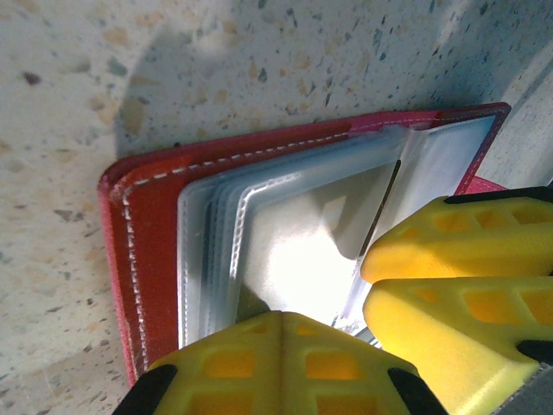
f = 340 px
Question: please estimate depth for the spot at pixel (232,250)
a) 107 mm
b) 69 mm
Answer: b)

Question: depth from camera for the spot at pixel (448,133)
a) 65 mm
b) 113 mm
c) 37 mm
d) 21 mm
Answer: b)

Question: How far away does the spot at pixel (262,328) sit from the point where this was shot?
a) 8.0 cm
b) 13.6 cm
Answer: a)

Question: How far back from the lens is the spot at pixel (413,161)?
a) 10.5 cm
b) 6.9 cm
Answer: a)

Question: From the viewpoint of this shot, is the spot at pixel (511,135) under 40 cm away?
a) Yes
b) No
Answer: a)

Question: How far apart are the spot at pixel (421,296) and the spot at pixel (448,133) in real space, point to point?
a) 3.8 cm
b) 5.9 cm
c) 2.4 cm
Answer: b)

